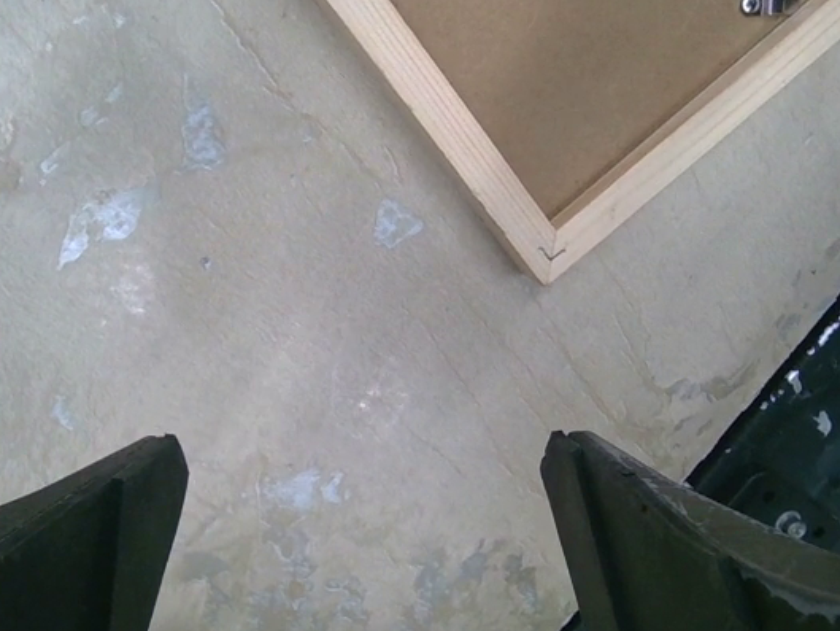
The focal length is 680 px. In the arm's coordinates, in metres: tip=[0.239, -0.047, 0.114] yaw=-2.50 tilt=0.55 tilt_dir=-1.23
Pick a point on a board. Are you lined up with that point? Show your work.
Board: pixel (575, 61)
Where the gripper would land: (331, 316)
Offset right in the picture ≈ 0.082 m
Offset up in the picture ≈ 0.088 m
Picture right, in the arm's axes = (cos(yaw), sin(yaw)) = (cos(-2.50), sin(-2.50)) = (-0.801, -0.598)
Picture up, in the arm's axes = (-sin(yaw), cos(yaw)) = (0.598, -0.801)
Move = offset right · picture right + offset up · picture up = 0.082 · (-0.801, -0.598) + 0.088 · (0.598, -0.801) = (-0.013, -0.120) m
Goal = tip + move = (0.239, -0.047) + (-0.013, -0.120) = (0.226, -0.167) m
Length of the move = √((-0.013)² + (-0.120)²) = 0.121 m
Lined up (within 0.02 m)? 0.121 ≥ 0.02, so no
